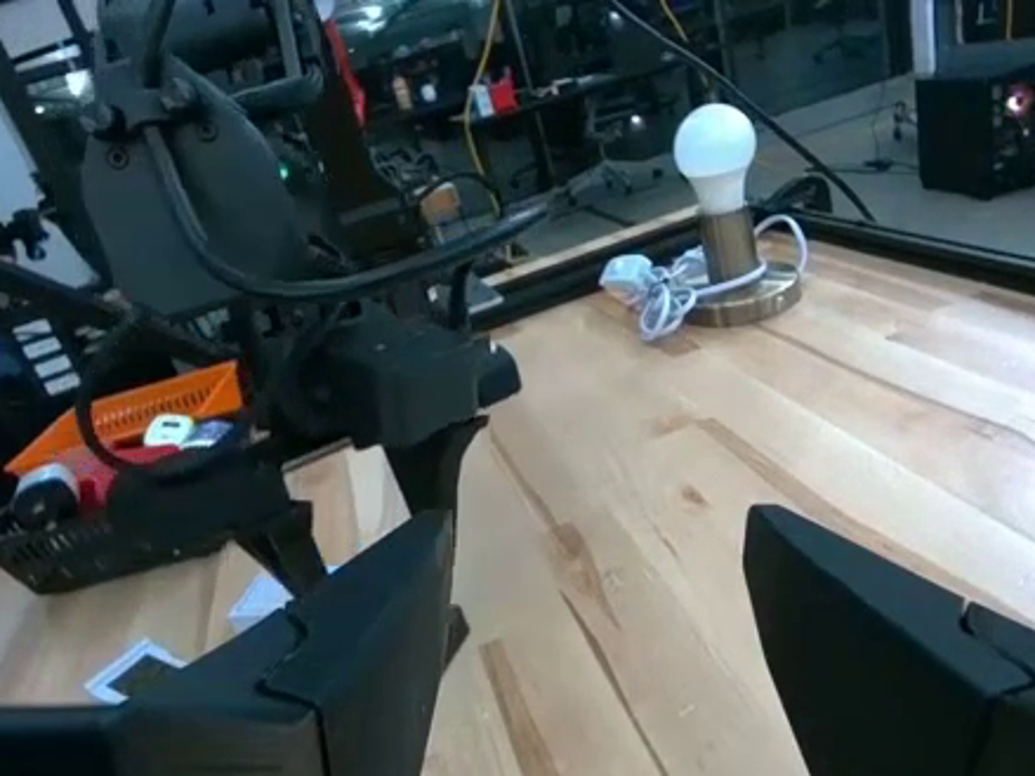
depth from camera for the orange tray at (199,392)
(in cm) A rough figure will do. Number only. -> 63
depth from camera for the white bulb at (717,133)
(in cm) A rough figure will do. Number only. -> 57
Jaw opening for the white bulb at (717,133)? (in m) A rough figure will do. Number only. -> 0.06
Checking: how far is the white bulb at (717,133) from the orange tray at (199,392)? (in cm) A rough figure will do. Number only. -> 46
